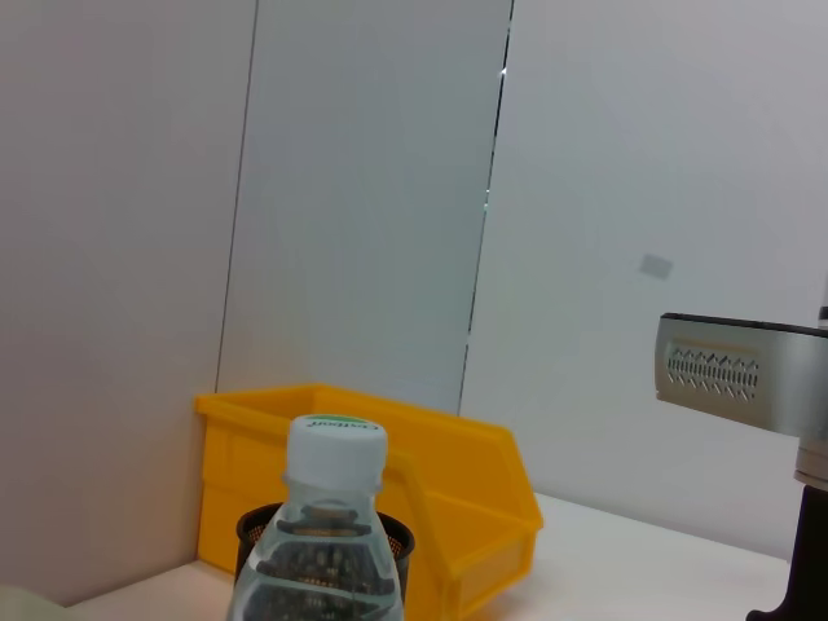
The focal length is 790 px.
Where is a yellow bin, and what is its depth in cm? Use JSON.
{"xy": [456, 484], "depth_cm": 59.4}
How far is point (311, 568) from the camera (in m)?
0.233
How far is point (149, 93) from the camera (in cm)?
48.4
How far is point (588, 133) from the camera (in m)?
0.846
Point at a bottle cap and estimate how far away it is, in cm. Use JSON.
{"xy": [334, 452], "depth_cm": 23.5}
